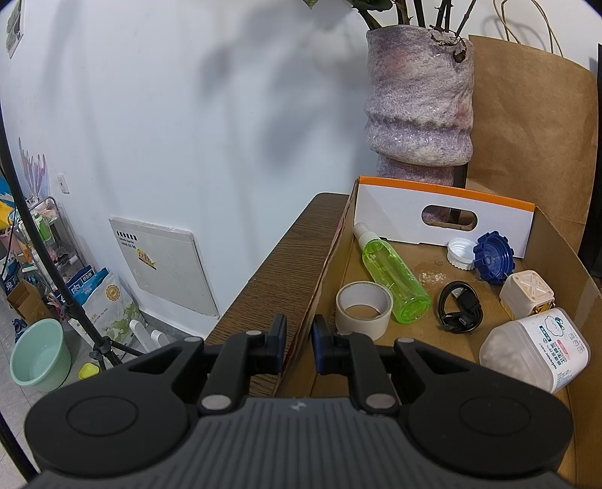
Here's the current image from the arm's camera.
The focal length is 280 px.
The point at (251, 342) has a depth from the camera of 0.095 meters.
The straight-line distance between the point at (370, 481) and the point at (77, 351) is 1.746 meters.
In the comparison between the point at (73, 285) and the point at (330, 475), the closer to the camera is the point at (330, 475).
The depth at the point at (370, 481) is 0.036 meters.
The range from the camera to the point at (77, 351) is 1.128 meters.
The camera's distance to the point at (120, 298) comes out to 1.050 meters.
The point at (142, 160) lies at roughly 0.627 meters from the camera.
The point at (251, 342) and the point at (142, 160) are 0.717 meters apart.
